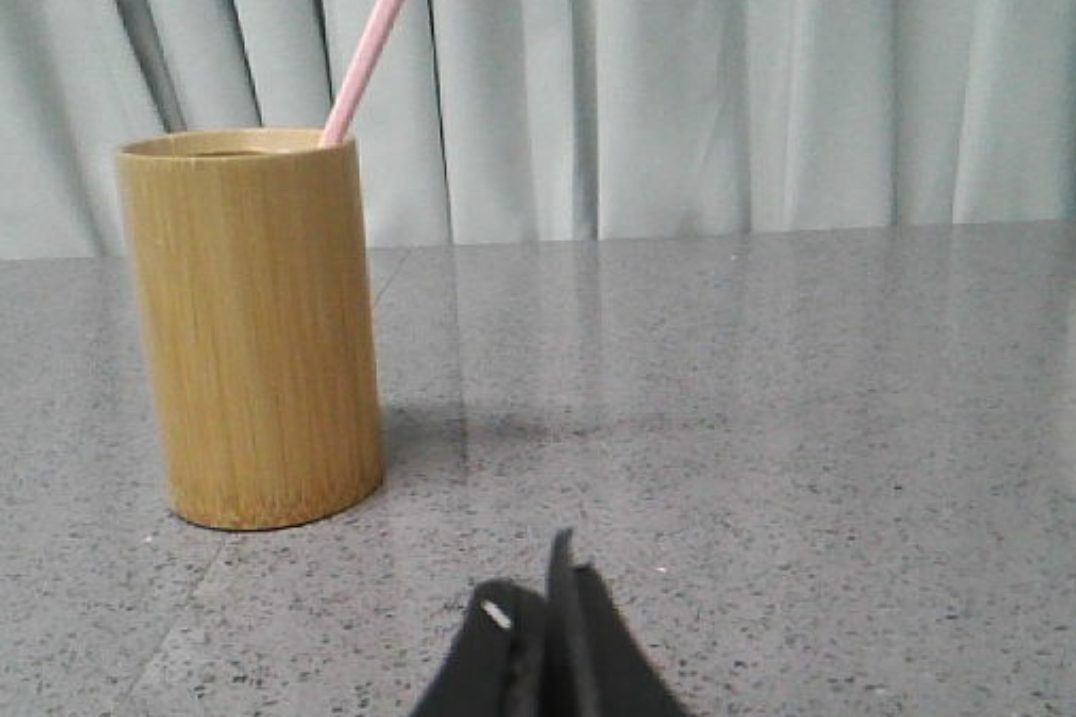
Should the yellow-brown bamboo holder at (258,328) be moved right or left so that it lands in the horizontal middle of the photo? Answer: right
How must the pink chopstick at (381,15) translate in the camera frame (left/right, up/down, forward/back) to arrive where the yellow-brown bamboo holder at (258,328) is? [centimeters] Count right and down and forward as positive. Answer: (-4.1, +10.2, +0.1)
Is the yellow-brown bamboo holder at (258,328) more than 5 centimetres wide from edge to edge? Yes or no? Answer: Yes.
